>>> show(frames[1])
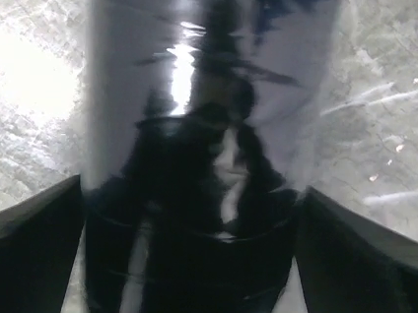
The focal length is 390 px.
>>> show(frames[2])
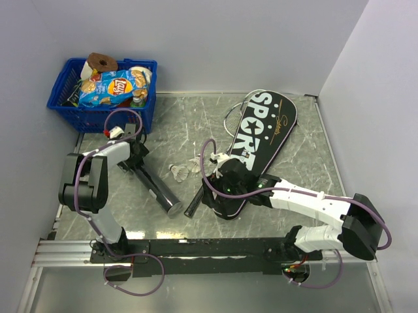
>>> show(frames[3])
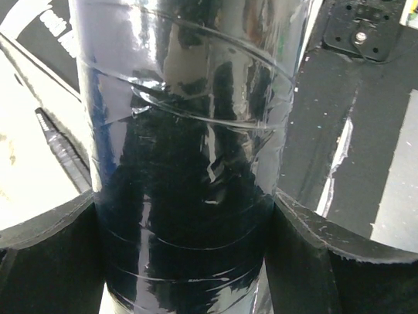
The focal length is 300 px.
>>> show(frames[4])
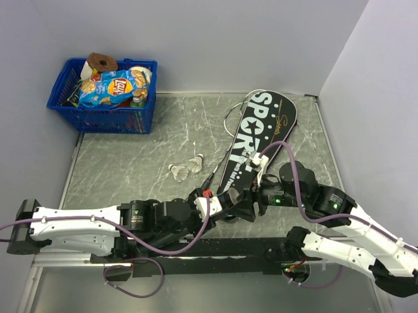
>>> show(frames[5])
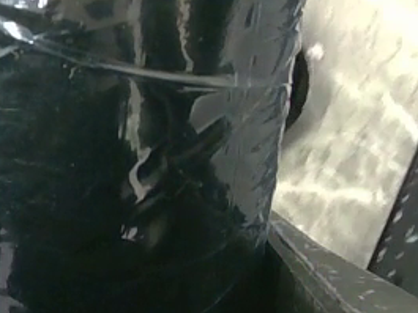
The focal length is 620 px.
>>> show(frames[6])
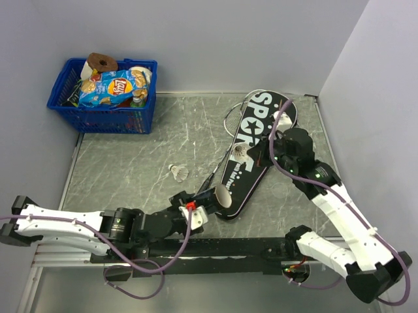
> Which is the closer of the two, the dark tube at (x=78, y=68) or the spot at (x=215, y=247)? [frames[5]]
the dark tube at (x=78, y=68)
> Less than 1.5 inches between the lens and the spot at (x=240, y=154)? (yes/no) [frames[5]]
no
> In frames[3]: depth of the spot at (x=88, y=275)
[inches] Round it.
4 inches
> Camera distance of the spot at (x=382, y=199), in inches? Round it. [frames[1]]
7 inches
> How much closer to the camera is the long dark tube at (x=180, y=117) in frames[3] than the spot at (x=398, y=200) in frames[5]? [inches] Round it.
11 inches
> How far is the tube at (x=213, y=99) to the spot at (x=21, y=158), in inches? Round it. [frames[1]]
3 inches
